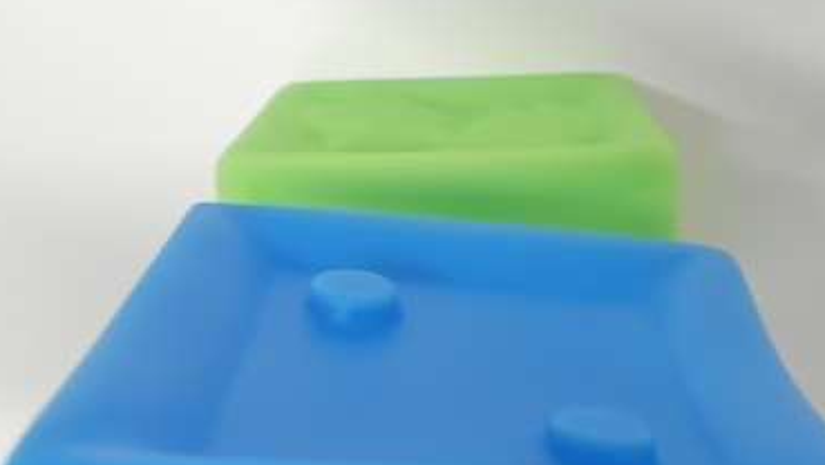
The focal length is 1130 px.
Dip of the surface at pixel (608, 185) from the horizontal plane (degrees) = 11
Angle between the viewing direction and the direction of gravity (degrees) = 17
